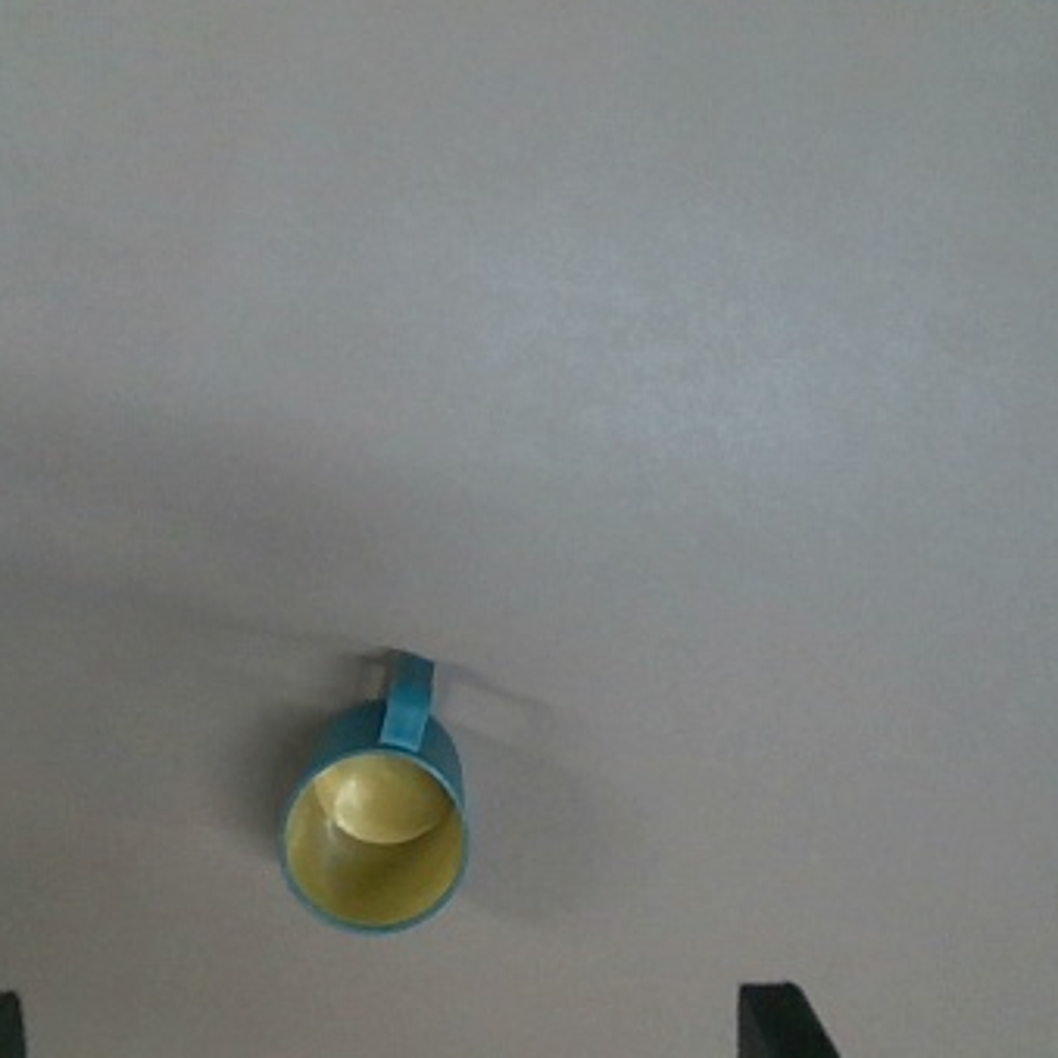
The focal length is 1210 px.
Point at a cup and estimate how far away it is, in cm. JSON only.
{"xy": [376, 831], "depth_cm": 60.8}
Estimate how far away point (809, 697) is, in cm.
60.4
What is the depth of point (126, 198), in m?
0.57
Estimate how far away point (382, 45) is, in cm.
55.8
